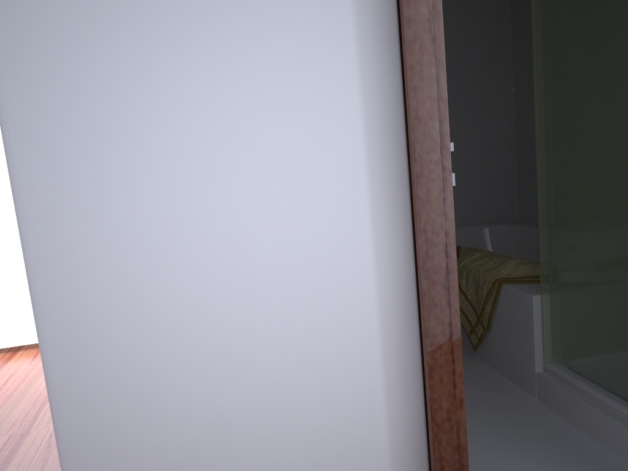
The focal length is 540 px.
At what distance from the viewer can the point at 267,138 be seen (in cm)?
104

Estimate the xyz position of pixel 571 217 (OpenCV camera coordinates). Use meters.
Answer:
(0.95, -0.07, 2.00)

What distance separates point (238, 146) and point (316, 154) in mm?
152

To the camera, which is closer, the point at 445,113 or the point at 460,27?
the point at 445,113

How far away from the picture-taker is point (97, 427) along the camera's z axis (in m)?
1.04

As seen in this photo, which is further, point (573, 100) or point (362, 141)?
point (573, 100)

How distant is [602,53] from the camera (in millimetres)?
1754

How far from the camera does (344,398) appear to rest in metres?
1.14

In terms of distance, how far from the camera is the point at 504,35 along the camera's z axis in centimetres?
391

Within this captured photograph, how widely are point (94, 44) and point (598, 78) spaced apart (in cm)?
157

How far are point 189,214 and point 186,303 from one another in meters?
0.17

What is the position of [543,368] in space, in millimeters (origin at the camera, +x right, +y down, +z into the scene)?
(946, 547, 2240)

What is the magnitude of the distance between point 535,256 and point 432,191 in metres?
2.83

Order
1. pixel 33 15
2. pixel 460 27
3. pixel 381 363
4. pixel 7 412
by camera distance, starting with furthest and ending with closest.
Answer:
1. pixel 460 27
2. pixel 7 412
3. pixel 381 363
4. pixel 33 15

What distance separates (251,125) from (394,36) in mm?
330

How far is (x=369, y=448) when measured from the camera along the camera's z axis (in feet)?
3.82

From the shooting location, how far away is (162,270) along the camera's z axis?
1030mm

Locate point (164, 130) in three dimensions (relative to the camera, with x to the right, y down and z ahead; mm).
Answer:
(-275, -192, 999)

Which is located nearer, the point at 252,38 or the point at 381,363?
the point at 252,38

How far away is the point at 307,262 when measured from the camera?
109 centimetres

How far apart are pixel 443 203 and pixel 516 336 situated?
1.52 meters

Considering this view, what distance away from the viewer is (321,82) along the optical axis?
1046mm

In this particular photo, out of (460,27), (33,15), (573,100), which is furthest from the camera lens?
(460,27)
